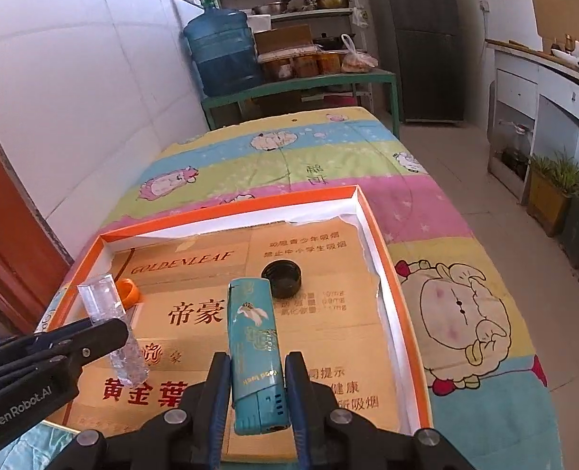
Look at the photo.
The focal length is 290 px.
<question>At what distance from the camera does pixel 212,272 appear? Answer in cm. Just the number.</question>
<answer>25.3</answer>
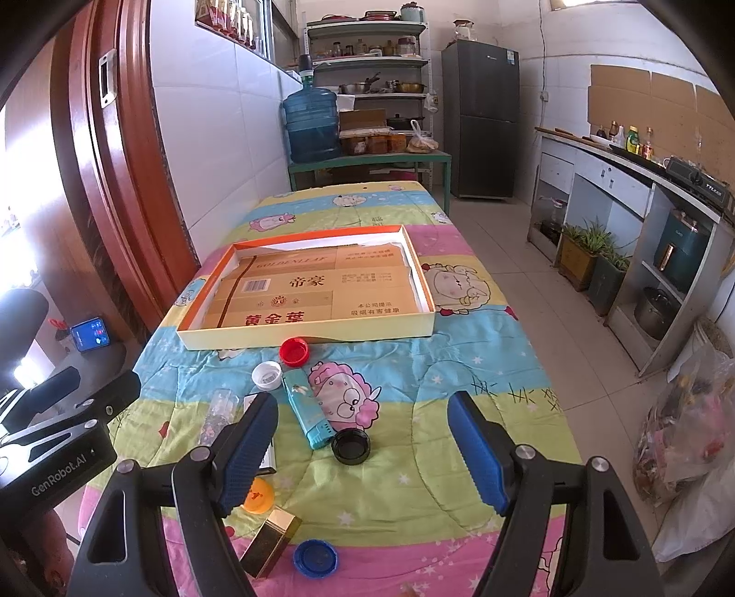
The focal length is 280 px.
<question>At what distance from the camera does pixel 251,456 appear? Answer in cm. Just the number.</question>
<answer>8.3</answer>
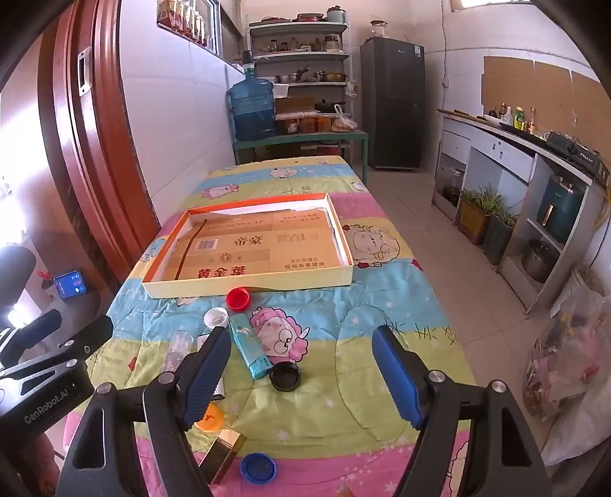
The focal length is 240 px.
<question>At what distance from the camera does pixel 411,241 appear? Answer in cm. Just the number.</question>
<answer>126.2</answer>
